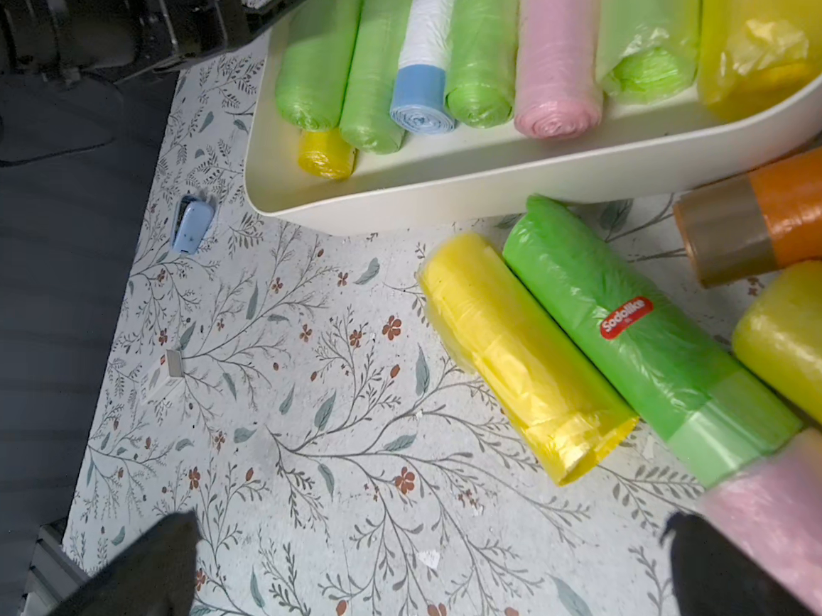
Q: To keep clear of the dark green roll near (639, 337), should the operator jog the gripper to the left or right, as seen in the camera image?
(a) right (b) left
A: (b) left
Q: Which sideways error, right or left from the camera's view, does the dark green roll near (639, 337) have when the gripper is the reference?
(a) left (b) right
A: (b) right
